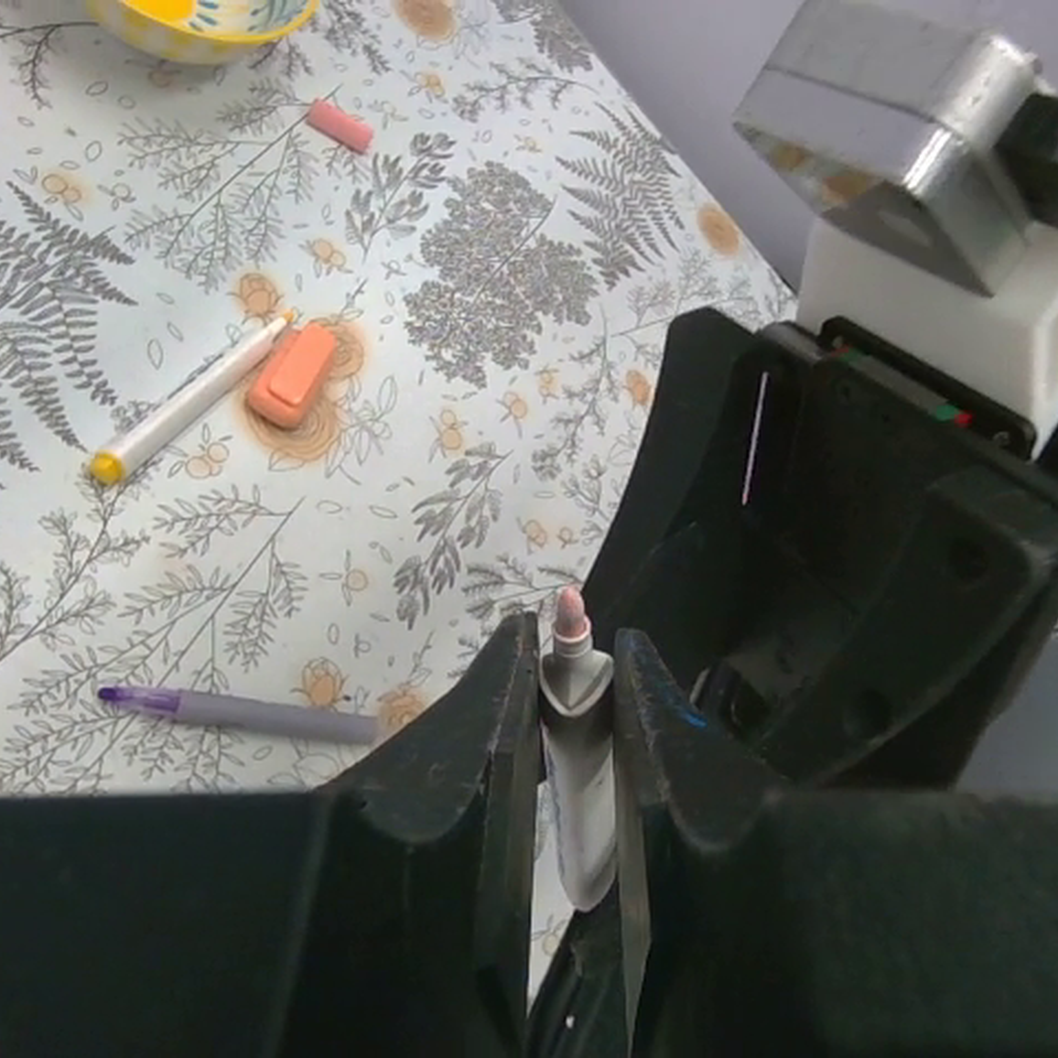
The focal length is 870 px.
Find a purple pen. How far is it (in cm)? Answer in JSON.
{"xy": [188, 706], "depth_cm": 30.5}
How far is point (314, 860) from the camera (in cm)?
3.4
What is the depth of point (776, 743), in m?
0.162
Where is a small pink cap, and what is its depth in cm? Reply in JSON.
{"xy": [569, 627], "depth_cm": 13.4}
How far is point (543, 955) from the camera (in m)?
0.370
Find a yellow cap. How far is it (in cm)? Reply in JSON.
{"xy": [104, 468], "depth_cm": 30.9}
